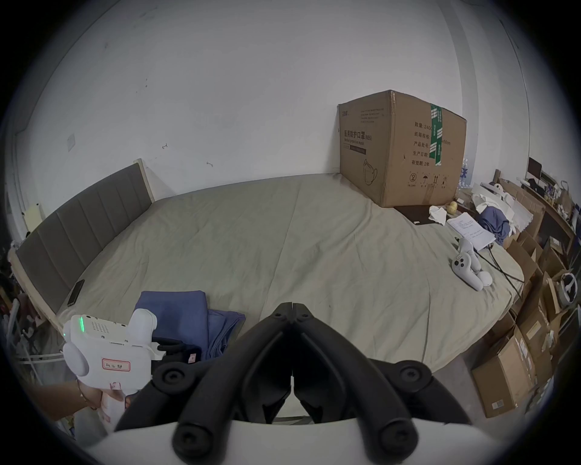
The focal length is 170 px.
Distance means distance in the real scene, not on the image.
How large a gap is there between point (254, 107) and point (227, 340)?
120.0cm

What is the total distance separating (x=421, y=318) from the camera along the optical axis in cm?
26.1

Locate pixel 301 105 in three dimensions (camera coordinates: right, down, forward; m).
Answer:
(0.071, -0.834, 0.926)

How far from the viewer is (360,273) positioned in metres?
0.392

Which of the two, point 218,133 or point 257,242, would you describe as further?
point 218,133

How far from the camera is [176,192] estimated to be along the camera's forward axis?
114.5 centimetres

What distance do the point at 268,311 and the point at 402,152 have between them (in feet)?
2.385

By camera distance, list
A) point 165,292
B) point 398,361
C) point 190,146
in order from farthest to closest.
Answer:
point 190,146 > point 165,292 > point 398,361

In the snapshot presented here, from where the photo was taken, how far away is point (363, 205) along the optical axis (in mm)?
702

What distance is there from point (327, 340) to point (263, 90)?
49.23 inches

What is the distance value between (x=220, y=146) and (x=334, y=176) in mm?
805

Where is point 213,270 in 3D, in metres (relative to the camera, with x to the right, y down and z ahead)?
(-0.211, 0.102, 0.434)

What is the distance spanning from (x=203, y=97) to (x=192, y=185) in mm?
651

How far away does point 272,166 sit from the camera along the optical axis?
1.143 meters

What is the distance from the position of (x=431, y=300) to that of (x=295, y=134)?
3.751 feet

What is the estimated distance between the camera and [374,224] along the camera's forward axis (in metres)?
0.568

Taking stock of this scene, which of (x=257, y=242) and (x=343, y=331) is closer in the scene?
(x=343, y=331)

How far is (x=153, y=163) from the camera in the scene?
38.90 inches

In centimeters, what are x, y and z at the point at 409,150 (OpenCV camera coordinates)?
(48.6, -33.8, 54.0)

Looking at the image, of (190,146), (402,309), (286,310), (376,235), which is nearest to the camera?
(286,310)

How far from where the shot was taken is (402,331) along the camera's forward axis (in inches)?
9.93

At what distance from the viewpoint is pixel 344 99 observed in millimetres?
903

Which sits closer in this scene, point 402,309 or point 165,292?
point 402,309
